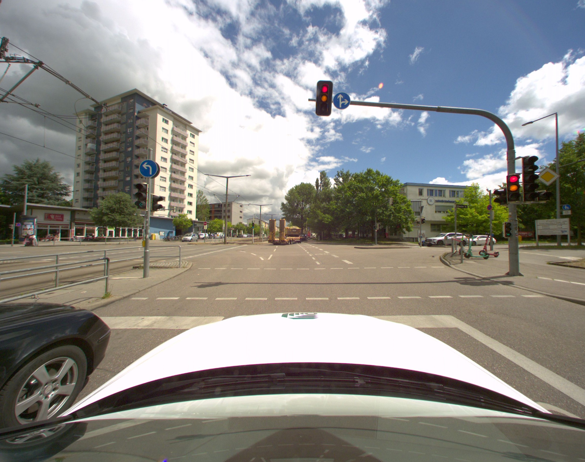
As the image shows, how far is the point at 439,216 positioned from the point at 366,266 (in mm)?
38984

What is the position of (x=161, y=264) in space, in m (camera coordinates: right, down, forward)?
(-5.97, 1.53, 9.65)

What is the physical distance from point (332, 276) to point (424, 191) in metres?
40.3

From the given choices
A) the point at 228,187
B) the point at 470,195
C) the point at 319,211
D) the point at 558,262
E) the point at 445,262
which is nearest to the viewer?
the point at 445,262

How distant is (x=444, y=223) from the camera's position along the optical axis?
4164cm

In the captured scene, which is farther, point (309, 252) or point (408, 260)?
point (309, 252)

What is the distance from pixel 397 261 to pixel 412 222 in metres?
34.1

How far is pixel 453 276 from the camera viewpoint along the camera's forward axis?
7091 millimetres

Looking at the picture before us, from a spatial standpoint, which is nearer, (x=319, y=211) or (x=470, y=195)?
(x=470, y=195)

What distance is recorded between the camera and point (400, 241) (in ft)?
126

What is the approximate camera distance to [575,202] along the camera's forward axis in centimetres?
1652

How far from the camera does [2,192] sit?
194 inches

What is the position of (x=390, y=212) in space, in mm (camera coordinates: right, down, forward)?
(13606, -2437, 31716)

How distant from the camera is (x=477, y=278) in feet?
21.8

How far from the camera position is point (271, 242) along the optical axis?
29.6 m

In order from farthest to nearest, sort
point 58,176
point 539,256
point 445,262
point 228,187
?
point 58,176 → point 228,187 → point 539,256 → point 445,262

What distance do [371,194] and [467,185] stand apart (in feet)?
54.4

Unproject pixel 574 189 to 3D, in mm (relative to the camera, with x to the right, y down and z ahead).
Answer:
(21447, -3052, 16866)

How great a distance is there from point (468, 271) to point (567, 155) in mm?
18266

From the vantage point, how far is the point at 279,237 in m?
29.3

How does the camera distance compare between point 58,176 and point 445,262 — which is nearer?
point 445,262

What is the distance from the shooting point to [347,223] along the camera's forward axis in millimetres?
35928

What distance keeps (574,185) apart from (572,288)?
66.8ft
